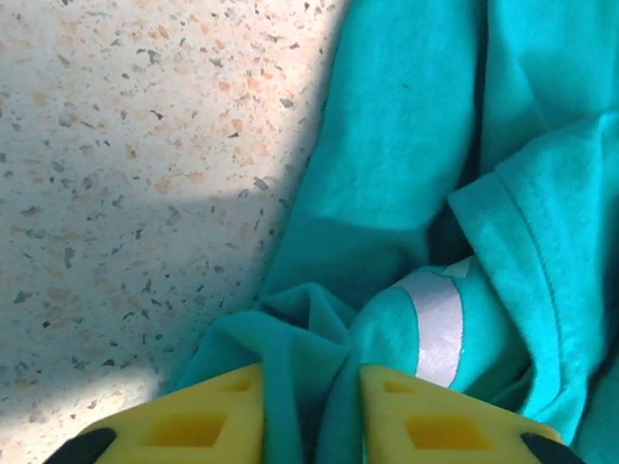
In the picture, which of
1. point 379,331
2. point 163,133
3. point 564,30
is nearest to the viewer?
point 379,331

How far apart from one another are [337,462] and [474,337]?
0.047 m

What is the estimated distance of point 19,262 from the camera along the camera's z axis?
0.103 m

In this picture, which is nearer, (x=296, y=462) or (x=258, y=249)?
(x=296, y=462)

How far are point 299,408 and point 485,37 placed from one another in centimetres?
12.6

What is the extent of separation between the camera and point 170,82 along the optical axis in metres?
0.117

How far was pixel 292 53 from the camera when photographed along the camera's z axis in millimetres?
132

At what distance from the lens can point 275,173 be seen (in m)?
0.132

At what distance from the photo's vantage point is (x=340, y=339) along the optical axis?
0.089 metres

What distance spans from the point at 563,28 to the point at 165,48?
13.1cm

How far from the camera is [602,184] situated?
117mm

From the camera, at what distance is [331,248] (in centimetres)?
11.8

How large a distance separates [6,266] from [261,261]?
0.209ft

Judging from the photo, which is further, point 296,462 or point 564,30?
point 564,30

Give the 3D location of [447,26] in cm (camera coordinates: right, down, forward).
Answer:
(4.3, -6.4, 13.4)

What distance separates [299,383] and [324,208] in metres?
0.052

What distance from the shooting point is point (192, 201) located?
12.1 centimetres

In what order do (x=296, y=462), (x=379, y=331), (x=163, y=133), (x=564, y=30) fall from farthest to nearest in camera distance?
(x=564, y=30)
(x=163, y=133)
(x=379, y=331)
(x=296, y=462)

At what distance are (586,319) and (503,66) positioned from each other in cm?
7.7

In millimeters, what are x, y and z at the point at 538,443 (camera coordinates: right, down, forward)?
(32, 30, 62)

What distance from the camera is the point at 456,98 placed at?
5.20 inches

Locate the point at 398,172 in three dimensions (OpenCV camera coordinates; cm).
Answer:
(2.5, -1.7, 12.3)
